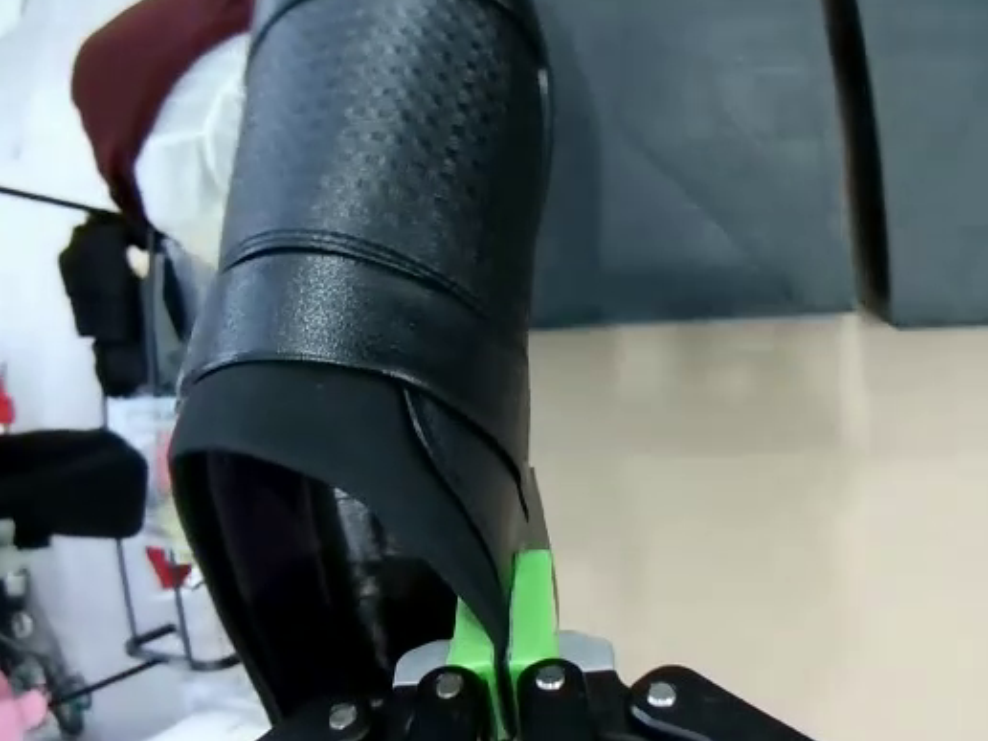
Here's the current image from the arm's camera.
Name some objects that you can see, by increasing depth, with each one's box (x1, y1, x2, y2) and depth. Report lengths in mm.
black cloth: [59, 214, 147, 396]; 1394 mm
metal rack: [115, 230, 239, 672]; 1519 mm

